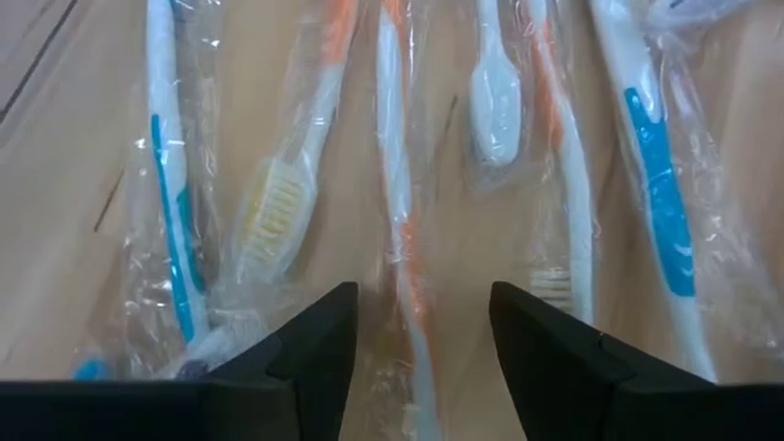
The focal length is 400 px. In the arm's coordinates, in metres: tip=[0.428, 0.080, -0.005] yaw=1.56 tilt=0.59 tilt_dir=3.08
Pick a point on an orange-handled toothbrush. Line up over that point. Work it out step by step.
Orange-handled toothbrush: at (398, 221)
Going straight down, the gripper lands at: (430, 294)
Error right in the image ≈ -0.009 m
Error up in the image ≈ 0.021 m
Image right, in the arm's axes = (cos(yaw), sin(yaw)) = (cos(1.56), sin(1.56)) = (0.011, 1.000)
Image up, in the arm's axes = (-sin(yaw), cos(yaw)) = (-1.000, 0.011)
Move = error right · image right + error up · image up = -0.009 · (0.011, 1.000) + 0.021 · (-1.000, 0.011) = (-0.021, -0.009) m
New position = tip + move = (0.428, 0.080) + (-0.021, -0.009) = (0.407, 0.071) m
Length of the move = √((-0.021)² + (-0.009)²) = 0.023 m
Lined up before the move (within 0.02 m)? 0.023 ≥ 0.02, so no
